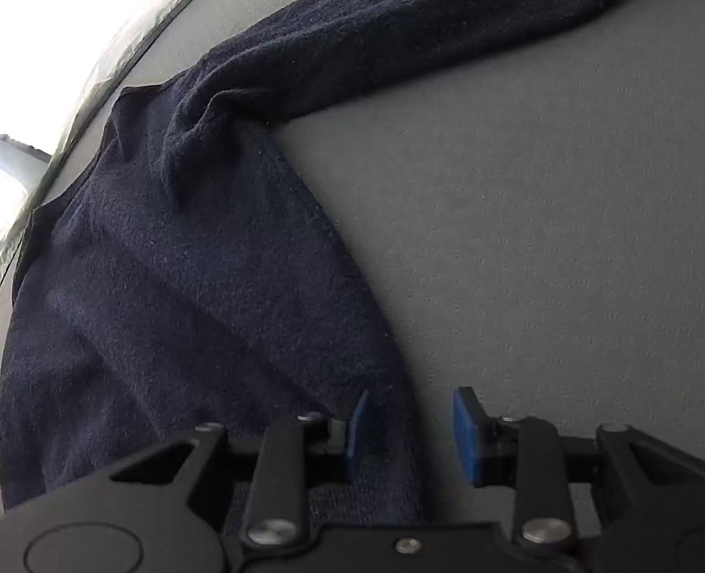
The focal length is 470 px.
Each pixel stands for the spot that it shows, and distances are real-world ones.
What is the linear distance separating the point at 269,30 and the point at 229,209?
6.76 inches

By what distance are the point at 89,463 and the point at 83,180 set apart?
12.99 inches

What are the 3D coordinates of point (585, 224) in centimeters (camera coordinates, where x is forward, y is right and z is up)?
(18.4, 10.1, 2.7)

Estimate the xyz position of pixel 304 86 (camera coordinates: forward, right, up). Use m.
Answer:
(0.276, -0.033, 0.126)

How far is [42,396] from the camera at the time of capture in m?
0.392

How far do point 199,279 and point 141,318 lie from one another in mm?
91

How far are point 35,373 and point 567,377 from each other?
49.0 centimetres

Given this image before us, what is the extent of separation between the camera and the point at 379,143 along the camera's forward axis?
258 mm

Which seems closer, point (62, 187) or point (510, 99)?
point (510, 99)

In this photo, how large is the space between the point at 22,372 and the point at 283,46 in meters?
0.428

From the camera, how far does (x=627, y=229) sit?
0.172 m

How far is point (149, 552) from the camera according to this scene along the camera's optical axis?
53 millimetres

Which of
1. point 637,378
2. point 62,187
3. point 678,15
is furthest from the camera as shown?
point 62,187

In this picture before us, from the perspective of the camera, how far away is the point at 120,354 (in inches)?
12.65

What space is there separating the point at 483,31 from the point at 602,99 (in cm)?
7.8

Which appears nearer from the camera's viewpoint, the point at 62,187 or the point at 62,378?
the point at 62,378

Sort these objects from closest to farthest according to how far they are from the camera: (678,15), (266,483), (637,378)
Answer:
(266,483) < (637,378) < (678,15)

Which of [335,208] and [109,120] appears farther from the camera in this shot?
[109,120]

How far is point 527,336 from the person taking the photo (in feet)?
0.608

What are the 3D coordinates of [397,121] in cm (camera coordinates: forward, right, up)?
(25.6, 2.4, 9.5)

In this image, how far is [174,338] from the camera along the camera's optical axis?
0.292 meters

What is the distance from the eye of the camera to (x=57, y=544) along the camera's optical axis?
0.166 feet

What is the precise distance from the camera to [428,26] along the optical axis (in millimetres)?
232
